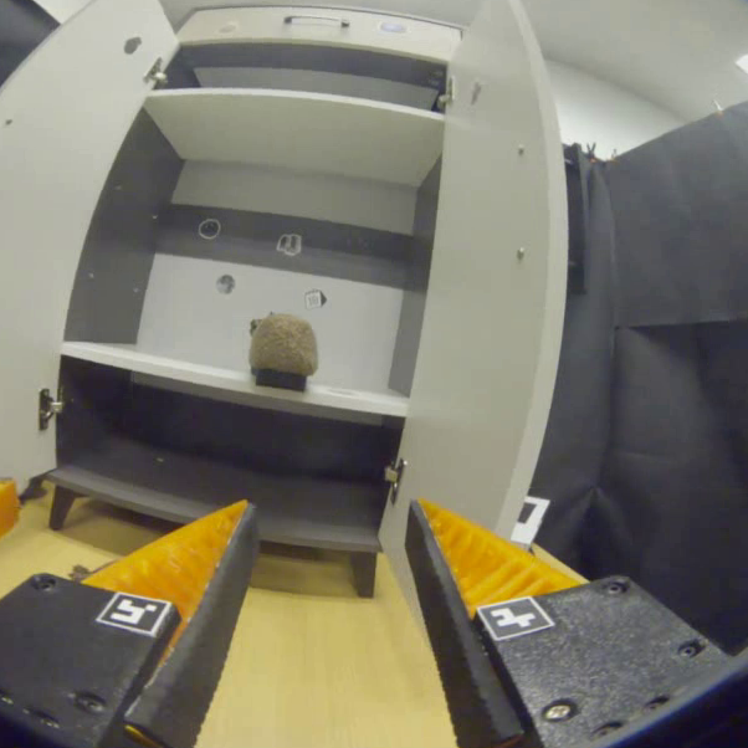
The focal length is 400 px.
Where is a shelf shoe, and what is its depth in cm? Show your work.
Location: (282, 346)
Opposite edges: (249, 352), (317, 352)
Span in pixels = 317 - 249 = 68 px
Physical span ≈ 7.2 cm
Depth = focal length · physical span / span in pixels = 400 · 7.2 / 68 = 42.4 cm
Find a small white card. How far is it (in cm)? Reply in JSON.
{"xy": [527, 519], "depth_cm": 60.3}
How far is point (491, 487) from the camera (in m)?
0.225
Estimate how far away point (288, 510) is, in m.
0.482
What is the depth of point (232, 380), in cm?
42.4
